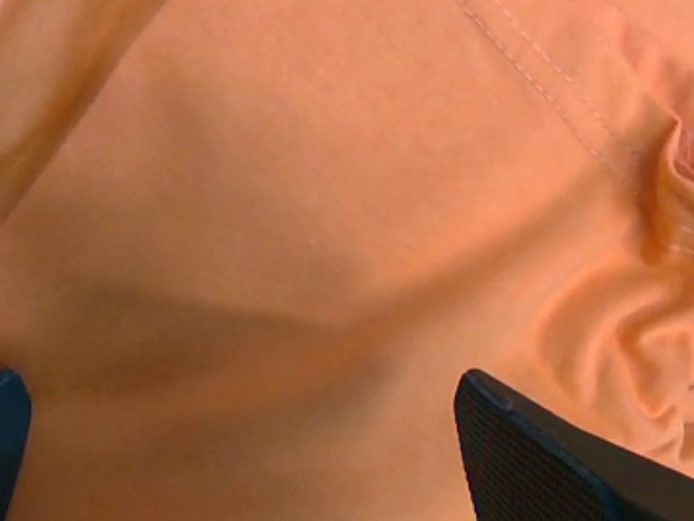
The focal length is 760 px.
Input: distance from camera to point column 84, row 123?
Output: 14.4cm
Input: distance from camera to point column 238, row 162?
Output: 15.6cm
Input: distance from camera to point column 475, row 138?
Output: 18.0cm
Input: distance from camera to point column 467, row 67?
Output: 17.8cm
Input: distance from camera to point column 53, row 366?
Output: 14.8cm
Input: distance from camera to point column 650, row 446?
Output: 21.1cm
